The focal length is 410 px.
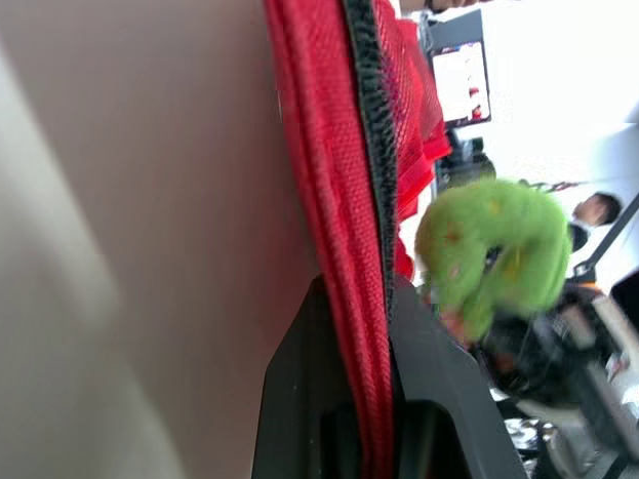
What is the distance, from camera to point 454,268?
5.57 inches

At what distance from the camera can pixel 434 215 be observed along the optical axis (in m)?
0.14

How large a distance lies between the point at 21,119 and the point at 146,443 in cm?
6.0

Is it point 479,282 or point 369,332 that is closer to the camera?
point 369,332

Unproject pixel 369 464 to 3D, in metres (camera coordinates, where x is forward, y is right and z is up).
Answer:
(0.059, 0.007, -0.033)

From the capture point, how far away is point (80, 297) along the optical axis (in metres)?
0.07

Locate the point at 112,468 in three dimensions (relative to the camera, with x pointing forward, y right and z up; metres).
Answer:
(0.069, -0.036, -0.040)

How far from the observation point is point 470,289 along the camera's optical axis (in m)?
0.15

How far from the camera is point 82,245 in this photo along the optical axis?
2.72 inches

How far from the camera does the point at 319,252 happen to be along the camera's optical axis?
0.199ft

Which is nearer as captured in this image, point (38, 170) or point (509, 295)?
point (38, 170)

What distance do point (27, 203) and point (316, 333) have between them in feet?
0.17

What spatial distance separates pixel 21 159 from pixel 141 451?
54 mm

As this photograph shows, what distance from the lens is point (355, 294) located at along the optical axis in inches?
2.33

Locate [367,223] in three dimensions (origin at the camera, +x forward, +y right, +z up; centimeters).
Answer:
(5.9, 0.7, 0.2)

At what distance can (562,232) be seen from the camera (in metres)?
0.14

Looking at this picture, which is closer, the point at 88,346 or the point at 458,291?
the point at 88,346

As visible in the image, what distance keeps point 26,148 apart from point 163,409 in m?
0.05

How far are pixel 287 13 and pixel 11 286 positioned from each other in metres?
0.06

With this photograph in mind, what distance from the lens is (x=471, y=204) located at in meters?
0.14

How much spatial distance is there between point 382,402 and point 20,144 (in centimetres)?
6.8
